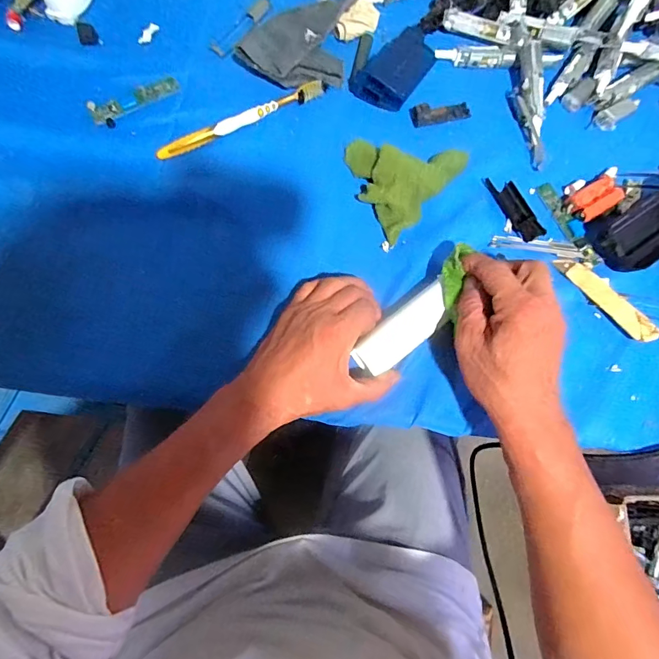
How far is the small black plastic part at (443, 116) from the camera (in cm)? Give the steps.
Edge pixels: (410, 117), (468, 107)
True size parallel to the image plane: about 6.1 cm
Size in the image = sqrt((468 - 410)^2 + (117 - 107)^2) = 59 px
Focal length: about 400 px
Depth = focal length * true size / size in the image = 400 * 6.1 / 59 = 41.4 cm
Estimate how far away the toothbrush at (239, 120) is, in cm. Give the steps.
Edge pixels: (155, 157), (323, 85)
True size parallel to the image plane: about 18.8 cm
Size in the image = sqrt((323 - 155)^2 + (157 - 85)^2) = 183 px
Depth = focal length * true size / size in the image = 400 * 18.8 / 183 = 41.1 cm
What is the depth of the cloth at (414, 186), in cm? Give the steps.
Edge pixels: (343, 158), (468, 158)
True size parallel to the image plane: about 11.8 cm
Size in the image = 468 - 343 = 125 px
Depth = focal length * true size / size in the image = 400 * 11.8 / 125 = 37.8 cm
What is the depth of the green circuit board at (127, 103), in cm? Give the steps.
Edge pixels: (90, 116), (179, 88)
True size parallel to the image plane: about 9.8 cm
Size in the image = sqrt((179 - 90)^2 + (116 - 88)^2) = 93 px
Depth = focal length * true size / size in the image = 400 * 9.8 / 93 = 42.2 cm
